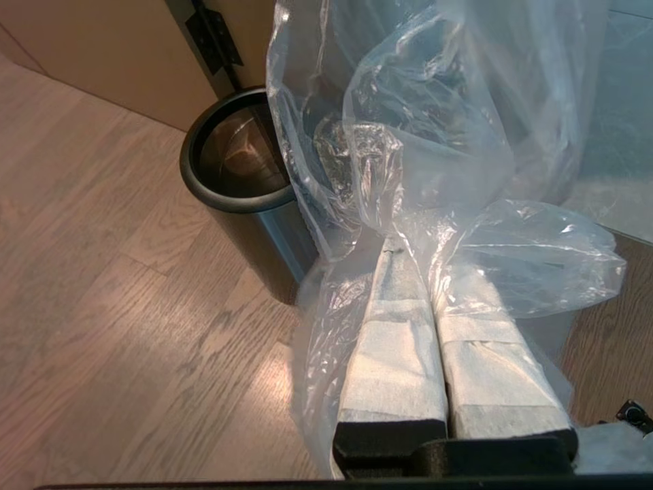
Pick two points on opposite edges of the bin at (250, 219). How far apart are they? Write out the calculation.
Physical size: about 32.1 cm
Endpoints: (214, 105), (276, 298)
Apparent size = sqrt((276 - 214)^2 + (298 - 105)^2) = 203 px
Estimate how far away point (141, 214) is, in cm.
89.8
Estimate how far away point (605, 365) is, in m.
0.69
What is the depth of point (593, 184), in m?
0.84
